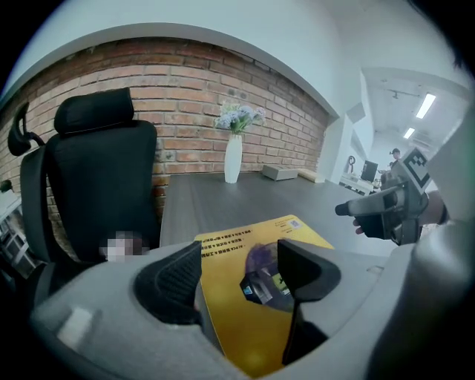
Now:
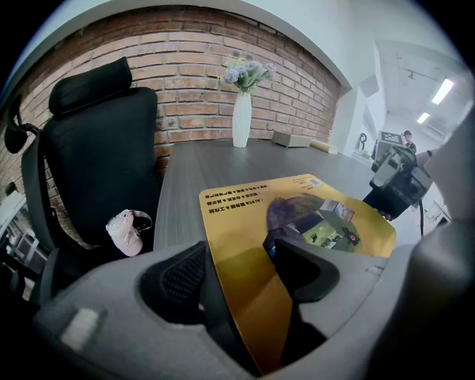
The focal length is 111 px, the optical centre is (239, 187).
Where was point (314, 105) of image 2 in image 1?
[302, 137]
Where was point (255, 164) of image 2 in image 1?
[243, 205]
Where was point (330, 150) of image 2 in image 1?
[317, 180]
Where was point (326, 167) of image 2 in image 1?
[310, 202]
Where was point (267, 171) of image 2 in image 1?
[252, 214]
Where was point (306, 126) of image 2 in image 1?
[295, 157]
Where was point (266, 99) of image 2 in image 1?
[257, 135]
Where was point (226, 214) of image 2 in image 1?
[214, 259]
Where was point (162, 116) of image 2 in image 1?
[161, 149]
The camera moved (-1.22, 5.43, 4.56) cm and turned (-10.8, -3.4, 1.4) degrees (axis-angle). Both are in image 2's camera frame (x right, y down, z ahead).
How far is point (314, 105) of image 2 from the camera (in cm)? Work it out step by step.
Match in image 1: (302, 137)
Lens distortion: too large to triangulate
Depth ≈ 67.2 cm
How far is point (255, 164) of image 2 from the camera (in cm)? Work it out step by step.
Match in image 1: (243, 205)
Lens distortion: small
Without the rotation = (243, 205) rotated by (10.8, 3.4, -1.4) degrees = (250, 184)
Shift in y = 184 - 164 = 20 px
Pixels from centre = 184 - 187 = -3 px
Depth = (focal length * move down - pixels from centre * move ahead) / shift = (111 * 5.43 - (-3) * 4.56) / 20 = (602.73 - (-13.68)) / 20 = 616.41 / 20 = 30.8 cm
